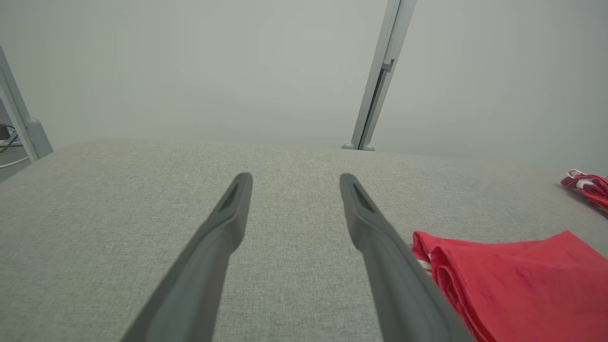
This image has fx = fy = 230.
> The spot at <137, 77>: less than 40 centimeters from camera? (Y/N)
N.
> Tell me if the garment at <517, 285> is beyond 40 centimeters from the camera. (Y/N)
N.
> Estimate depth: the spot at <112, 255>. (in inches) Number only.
7.8
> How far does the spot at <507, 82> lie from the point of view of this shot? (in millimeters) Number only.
686
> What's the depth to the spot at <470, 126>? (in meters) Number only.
0.759
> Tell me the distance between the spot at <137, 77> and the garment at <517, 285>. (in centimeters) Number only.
87.2
